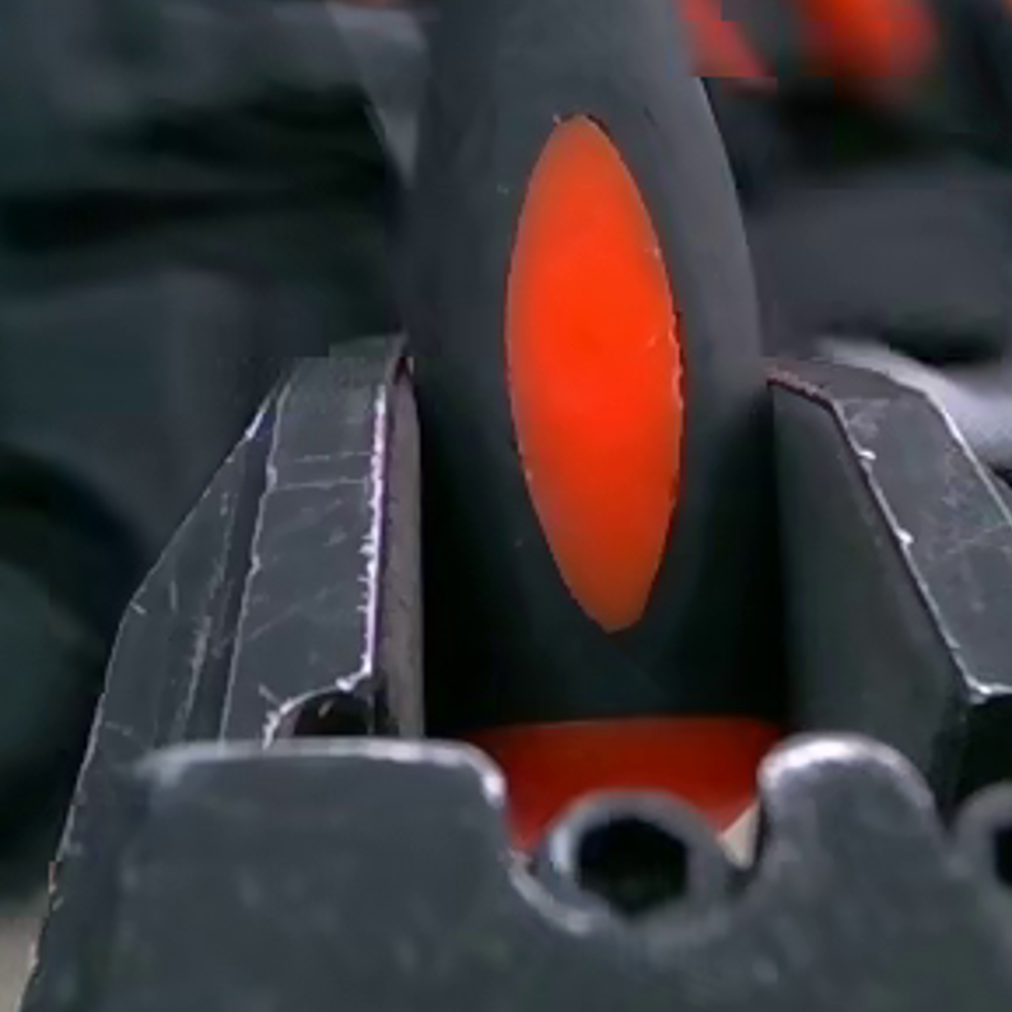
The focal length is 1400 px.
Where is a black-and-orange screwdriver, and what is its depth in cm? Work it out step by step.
Location: (583, 271)
Edge pixels: (415, 184), (726, 164)
Apparent span = √((726 - 415)² + (184 - 164)²) = 312 px
Actual span ≈ 2.0 cm
Depth = focal length × actual span / apparent span = 1400 × 2.0 / 312 = 9.0 cm
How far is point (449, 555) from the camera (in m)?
0.08
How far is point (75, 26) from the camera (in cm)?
22.3
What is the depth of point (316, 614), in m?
0.06
